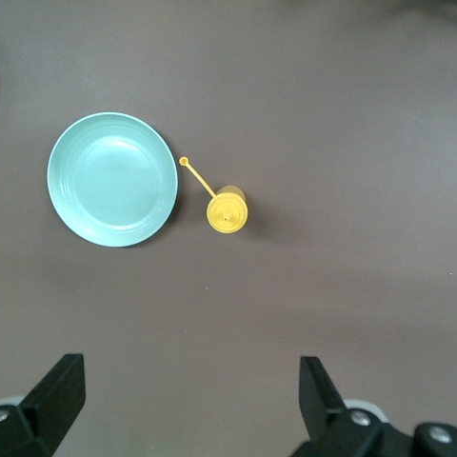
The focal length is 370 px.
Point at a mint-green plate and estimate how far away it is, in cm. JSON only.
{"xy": [112, 179], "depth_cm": 56.4}
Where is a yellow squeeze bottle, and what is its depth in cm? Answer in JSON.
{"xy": [226, 209], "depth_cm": 42.1}
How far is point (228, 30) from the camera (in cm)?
52.5
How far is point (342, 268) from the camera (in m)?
0.57
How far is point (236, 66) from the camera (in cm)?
53.2
